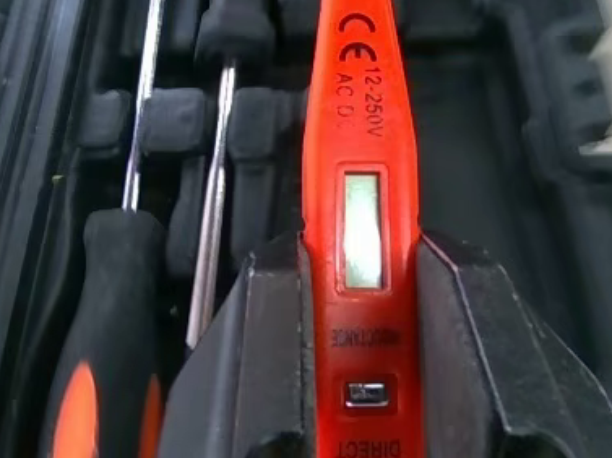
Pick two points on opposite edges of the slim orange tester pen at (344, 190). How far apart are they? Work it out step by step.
Real size ≈ 1.7 cm
Endpoints: (304, 192), (416, 189)
Apparent size = √((416 - 304)² + (192 - 189)²) = 112 px
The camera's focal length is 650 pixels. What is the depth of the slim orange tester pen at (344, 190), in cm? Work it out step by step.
Depth = focal length · real size / apparent size = 650 · 1.7 / 112 = 9.9 cm
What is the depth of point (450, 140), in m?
0.178
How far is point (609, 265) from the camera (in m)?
0.138
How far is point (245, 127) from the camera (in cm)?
16.4
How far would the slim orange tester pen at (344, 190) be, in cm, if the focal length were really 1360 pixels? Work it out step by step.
Depth = focal length · real size / apparent size = 1360 · 1.7 / 112 = 20.6 cm
